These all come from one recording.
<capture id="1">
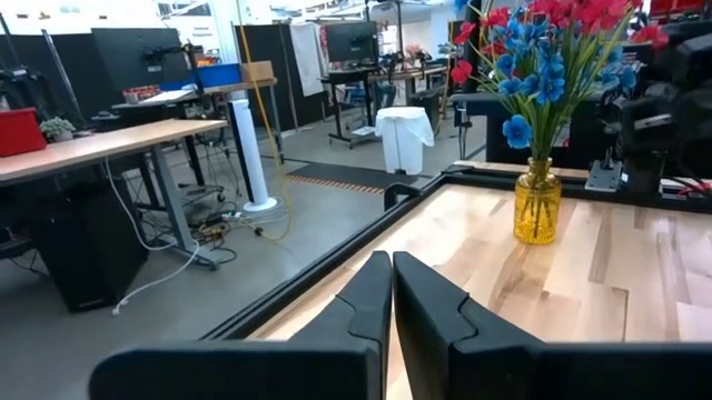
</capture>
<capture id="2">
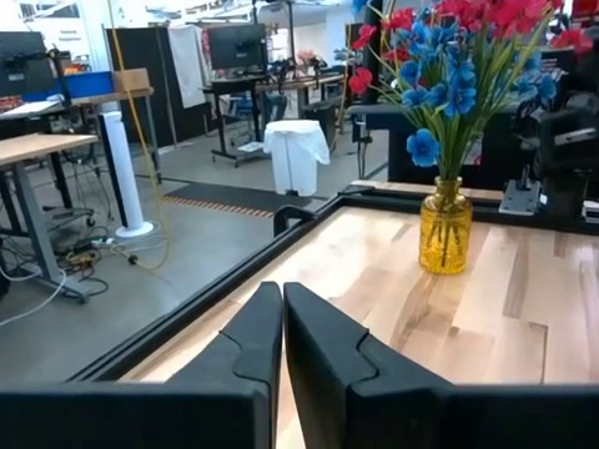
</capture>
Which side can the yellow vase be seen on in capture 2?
Right

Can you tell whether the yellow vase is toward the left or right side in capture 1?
Right

